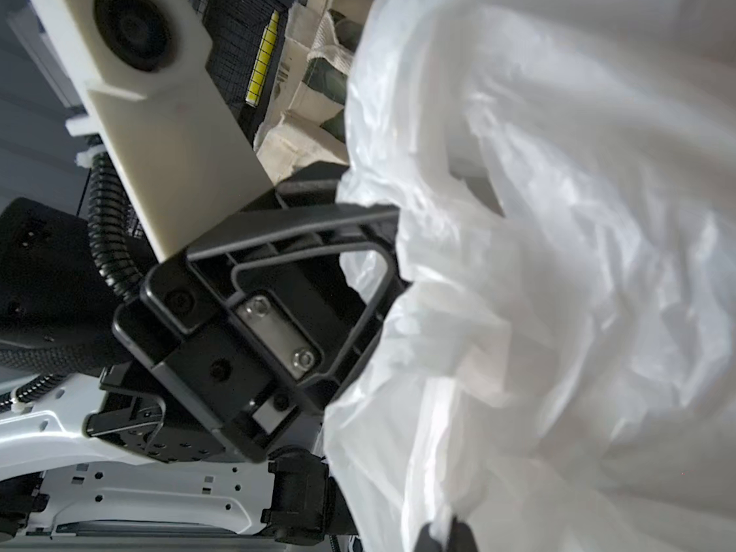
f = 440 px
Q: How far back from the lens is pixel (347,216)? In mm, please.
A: ~97mm
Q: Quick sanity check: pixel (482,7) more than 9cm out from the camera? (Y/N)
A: N
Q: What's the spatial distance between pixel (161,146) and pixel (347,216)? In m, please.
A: ~0.086m
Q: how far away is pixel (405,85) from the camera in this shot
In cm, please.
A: ~7.8cm
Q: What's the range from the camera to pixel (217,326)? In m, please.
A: ~0.153m
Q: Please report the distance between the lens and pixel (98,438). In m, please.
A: ~0.291m
